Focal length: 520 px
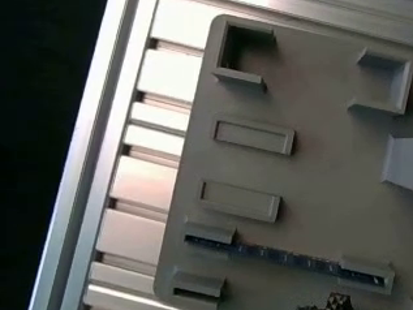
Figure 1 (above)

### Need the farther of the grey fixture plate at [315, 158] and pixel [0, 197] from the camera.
pixel [0, 197]

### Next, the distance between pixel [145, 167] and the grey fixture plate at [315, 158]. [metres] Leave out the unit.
0.123

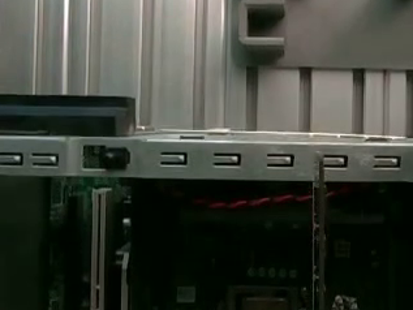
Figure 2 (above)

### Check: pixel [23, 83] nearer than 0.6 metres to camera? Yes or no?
Yes

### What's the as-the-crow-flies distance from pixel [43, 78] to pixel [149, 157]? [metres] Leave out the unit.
0.214

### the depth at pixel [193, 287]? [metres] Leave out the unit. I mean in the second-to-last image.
0.351

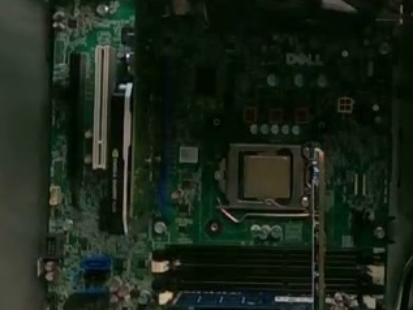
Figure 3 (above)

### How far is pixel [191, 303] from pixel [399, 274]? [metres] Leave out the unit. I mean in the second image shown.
0.151

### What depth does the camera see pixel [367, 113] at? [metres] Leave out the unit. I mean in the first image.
0.350

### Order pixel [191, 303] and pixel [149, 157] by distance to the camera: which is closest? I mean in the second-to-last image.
pixel [149, 157]

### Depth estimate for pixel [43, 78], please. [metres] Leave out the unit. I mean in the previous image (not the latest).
0.402

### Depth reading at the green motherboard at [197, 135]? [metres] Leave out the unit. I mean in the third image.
0.375

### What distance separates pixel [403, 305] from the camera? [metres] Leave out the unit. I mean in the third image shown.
0.359

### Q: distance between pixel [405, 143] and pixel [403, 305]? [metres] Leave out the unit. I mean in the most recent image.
0.116

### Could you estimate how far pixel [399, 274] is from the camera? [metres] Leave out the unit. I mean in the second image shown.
0.358

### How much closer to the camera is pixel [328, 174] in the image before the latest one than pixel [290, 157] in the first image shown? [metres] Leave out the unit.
0.151

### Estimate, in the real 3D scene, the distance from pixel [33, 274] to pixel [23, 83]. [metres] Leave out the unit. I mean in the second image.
0.139

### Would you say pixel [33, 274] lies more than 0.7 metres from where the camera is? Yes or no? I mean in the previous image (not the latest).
No

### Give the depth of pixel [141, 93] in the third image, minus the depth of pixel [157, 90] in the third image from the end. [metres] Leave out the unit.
-0.067

